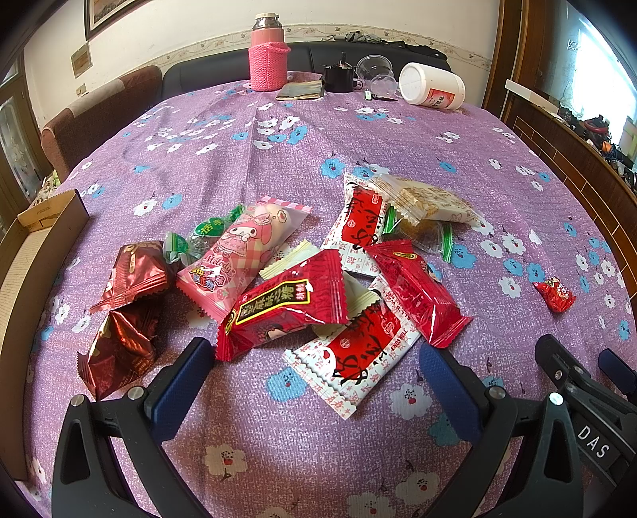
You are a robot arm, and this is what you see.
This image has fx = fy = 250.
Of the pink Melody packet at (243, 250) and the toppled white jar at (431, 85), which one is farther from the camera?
The toppled white jar is further.
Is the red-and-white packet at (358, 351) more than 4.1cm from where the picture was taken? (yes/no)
yes
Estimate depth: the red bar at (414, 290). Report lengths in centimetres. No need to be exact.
About 11cm.
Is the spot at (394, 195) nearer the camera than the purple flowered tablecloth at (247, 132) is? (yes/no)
yes
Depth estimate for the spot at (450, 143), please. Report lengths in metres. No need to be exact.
It's about 0.25m away.
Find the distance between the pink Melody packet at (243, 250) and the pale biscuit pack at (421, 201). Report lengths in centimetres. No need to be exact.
Estimated: 10cm.
